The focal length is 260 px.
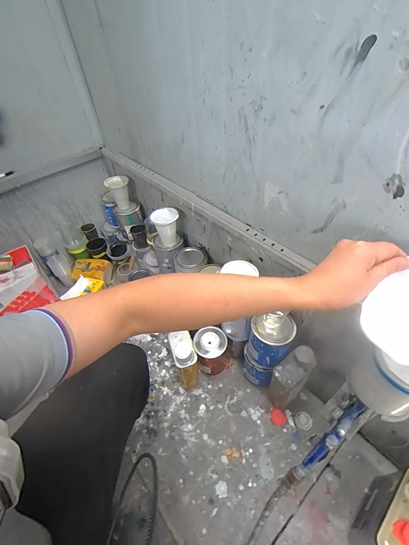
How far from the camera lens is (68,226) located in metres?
1.135

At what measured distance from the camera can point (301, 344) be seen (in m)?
0.687

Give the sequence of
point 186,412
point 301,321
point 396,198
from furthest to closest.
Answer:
point 186,412 → point 301,321 → point 396,198

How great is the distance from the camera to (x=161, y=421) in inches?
30.71

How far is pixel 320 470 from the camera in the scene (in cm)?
67.1

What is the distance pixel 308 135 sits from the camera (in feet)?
1.353

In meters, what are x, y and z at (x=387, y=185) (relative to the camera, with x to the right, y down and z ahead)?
(0.252, -0.119, 0.360)

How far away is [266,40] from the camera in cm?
39.2

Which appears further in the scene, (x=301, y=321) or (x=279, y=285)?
(x=301, y=321)

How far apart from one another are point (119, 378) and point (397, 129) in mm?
634

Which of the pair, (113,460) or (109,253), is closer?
(113,460)

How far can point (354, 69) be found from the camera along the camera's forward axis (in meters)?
0.325

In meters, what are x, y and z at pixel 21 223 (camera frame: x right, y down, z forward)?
(-0.729, -0.197, 1.044)

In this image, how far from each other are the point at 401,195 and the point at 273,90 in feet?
0.840

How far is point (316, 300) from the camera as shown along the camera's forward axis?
12.53 inches

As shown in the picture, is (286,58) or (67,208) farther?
(67,208)

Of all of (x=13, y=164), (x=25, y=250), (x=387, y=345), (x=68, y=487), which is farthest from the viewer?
(x=25, y=250)

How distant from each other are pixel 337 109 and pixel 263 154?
0.152m

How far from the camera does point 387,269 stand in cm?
31.9

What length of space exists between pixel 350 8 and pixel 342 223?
0.879 feet

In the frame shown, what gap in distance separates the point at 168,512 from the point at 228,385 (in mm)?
339

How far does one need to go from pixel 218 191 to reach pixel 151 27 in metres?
0.381

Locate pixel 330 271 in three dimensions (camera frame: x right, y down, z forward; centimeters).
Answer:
(15.5, -0.1, 32.1)
